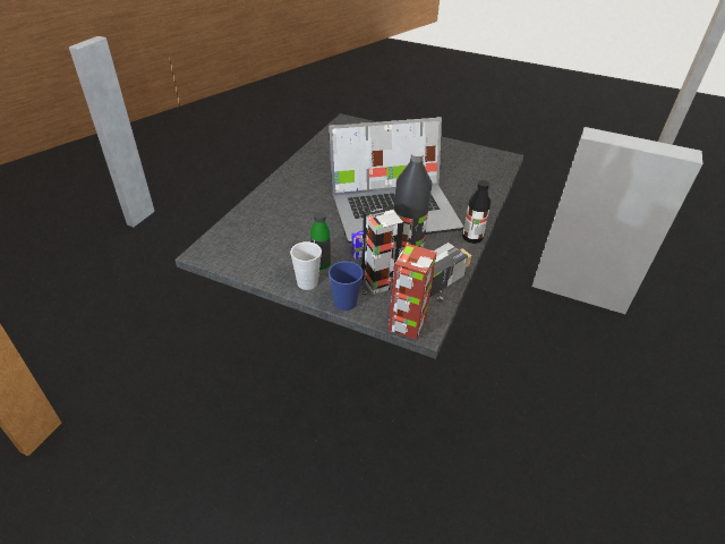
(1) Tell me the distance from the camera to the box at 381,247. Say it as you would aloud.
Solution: One hundred twenty-three centimetres.
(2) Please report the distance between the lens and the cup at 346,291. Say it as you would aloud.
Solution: One hundred twenty-two centimetres.
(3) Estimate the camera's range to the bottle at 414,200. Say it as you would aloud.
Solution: One hundred twenty-seven centimetres.
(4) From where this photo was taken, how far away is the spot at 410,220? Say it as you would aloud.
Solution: One hundred thirty-one centimetres.
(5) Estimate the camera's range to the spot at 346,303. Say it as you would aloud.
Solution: One hundred twenty-six centimetres.
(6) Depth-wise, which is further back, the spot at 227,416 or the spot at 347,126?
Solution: The spot at 227,416.
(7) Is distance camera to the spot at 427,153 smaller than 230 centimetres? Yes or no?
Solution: Yes.
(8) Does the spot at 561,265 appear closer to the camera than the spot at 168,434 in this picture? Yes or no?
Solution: No.
